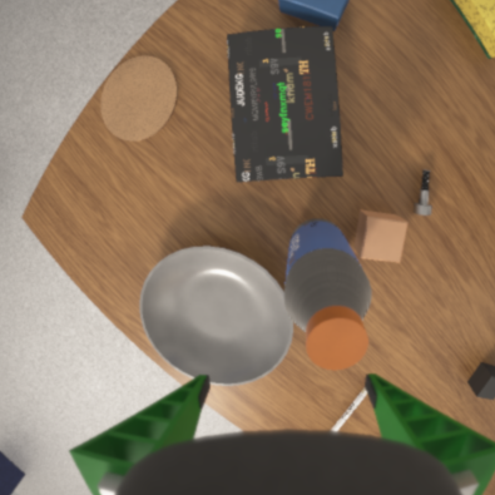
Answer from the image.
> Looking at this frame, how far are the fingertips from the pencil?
The pencil lies roughly 0.307 m from the fingertips.
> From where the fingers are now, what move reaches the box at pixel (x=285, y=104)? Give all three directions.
My fingers reach the box at pixel (x=285, y=104) once I move 0.002 m left, 0.147 m up and 0.160 m forward.
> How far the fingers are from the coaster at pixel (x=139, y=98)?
The coaster lies roughly 0.300 m from the fingertips.
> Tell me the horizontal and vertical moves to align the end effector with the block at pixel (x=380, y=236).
For the TCP to aim directly at the block at pixel (x=380, y=236), the required in-plane correction is 0.082 m right and 0.035 m up.
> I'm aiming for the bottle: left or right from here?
Horizontally, the bottle is offset from the gripper to the right.
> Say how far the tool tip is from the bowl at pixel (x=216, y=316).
Measured at the fingertips, my distance to the bowl is 0.237 m.
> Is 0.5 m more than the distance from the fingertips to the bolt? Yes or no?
yes
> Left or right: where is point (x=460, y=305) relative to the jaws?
To reach point (x=460, y=305), the hand has to go right.
